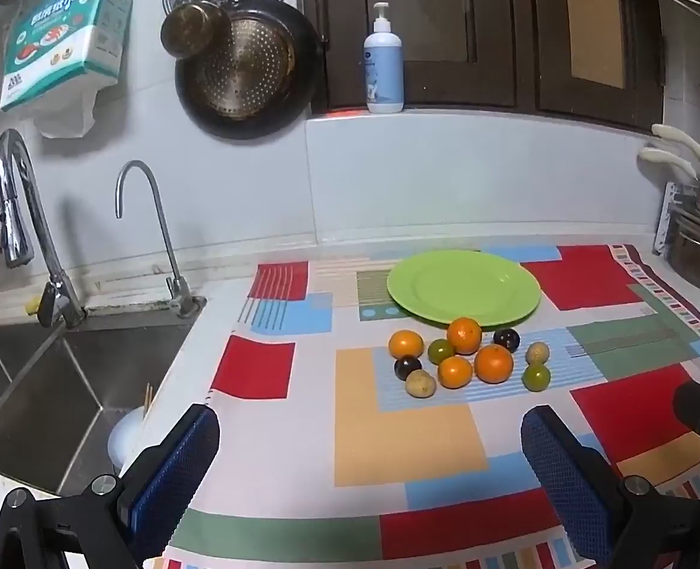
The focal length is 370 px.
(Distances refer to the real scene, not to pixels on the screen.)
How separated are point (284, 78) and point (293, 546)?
0.536 metres

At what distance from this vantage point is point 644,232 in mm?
593

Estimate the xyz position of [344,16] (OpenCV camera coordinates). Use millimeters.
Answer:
(-16, -452, 496)

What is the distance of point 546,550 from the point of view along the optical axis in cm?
18.2

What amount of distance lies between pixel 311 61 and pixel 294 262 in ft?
1.066

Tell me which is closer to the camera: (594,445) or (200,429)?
(200,429)

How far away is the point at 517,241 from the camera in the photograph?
23.68 inches

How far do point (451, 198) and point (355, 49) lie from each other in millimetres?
305

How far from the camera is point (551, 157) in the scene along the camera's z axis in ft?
1.782

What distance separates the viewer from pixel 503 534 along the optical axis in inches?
7.99

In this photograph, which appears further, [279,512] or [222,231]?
[222,231]

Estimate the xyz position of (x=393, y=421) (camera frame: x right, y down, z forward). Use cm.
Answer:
(3.9, 12.6, 31.8)

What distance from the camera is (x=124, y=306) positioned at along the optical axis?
1.930 ft

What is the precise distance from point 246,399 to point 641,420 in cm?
41.1

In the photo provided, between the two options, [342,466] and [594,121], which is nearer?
[342,466]

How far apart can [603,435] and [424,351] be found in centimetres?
21.9

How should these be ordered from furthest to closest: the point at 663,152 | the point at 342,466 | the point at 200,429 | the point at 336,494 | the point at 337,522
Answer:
the point at 663,152, the point at 342,466, the point at 336,494, the point at 337,522, the point at 200,429

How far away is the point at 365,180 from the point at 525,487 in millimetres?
483

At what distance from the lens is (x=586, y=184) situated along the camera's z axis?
563mm

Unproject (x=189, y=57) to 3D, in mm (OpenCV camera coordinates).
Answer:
(-235, -329, 419)

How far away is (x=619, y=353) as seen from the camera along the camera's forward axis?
0.355 metres

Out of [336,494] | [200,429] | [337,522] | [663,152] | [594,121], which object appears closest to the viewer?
[200,429]

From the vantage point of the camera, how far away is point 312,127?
1.733 feet
